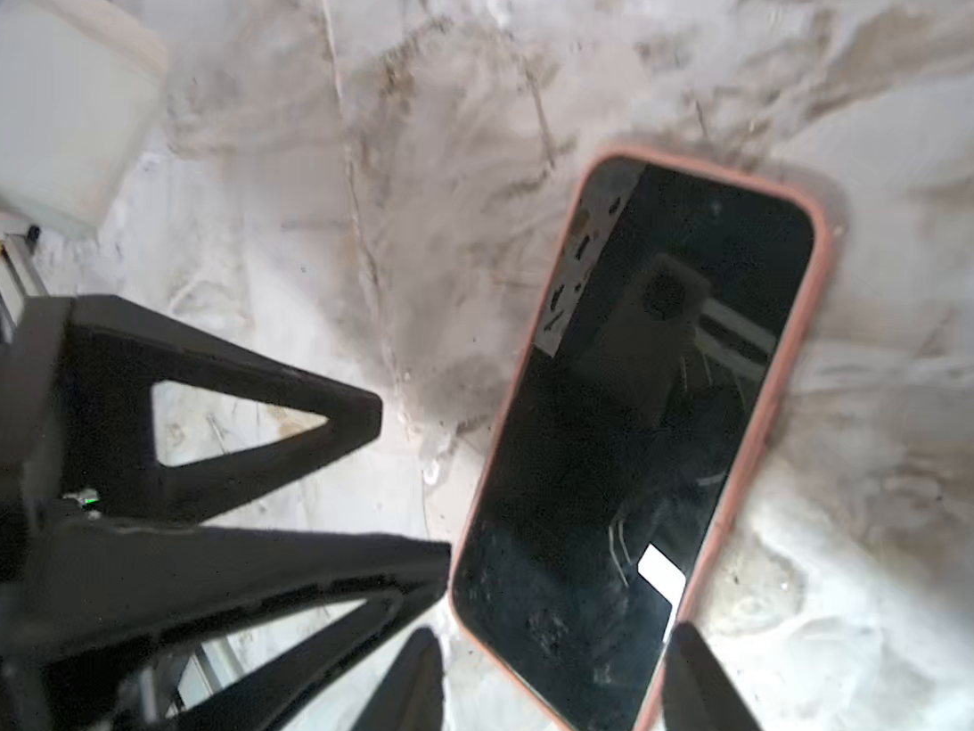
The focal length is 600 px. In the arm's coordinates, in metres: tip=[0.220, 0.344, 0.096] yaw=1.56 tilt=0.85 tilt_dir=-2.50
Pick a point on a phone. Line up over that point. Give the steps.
Phone: at (643, 433)
Spot straight below the gripper: (707, 570)
Offset right in the image ≈ -0.015 m
Offset up in the image ≈ 0.032 m
Image right, in the arm's axes = (cos(yaw), sin(yaw)) = (cos(1.56), sin(1.56)) = (0.011, 1.000)
Image up, in the arm's axes = (-sin(yaw), cos(yaw)) = (-1.000, 0.011)
Move = offset right · image right + offset up · image up = -0.015 · (0.011, 1.000) + 0.032 · (-1.000, 0.011) = (-0.032, -0.015) m
Target = tip + move = (0.220, 0.344) + (-0.032, -0.015) = (0.188, 0.329) m
Length of the move = √((-0.032)² + (-0.015)²) = 0.035 m
Lined up to begin with (within 0.02 m)? 0.035 ≥ 0.02, so no
